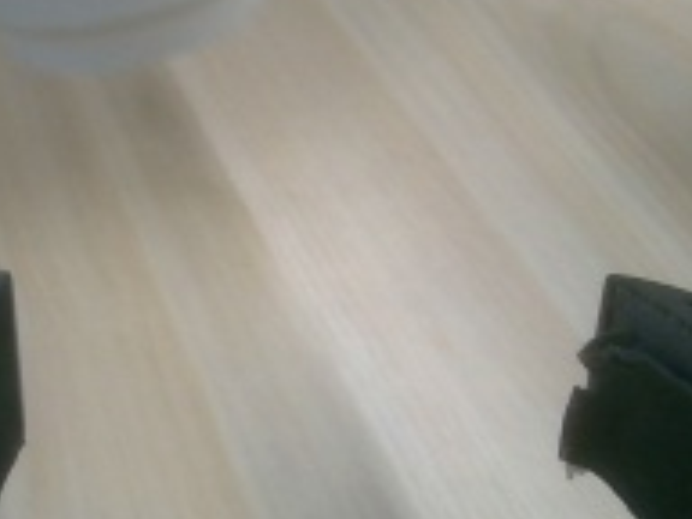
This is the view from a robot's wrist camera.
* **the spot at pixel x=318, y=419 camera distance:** 167 mm
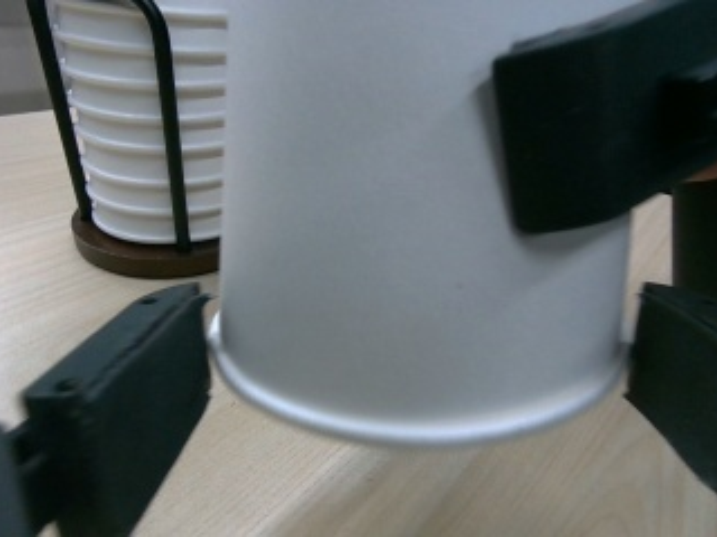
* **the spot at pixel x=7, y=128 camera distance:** 418 mm
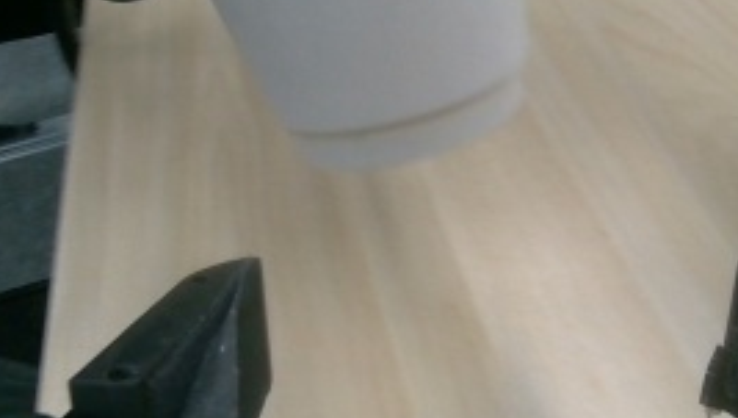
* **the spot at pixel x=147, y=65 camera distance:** 302 mm
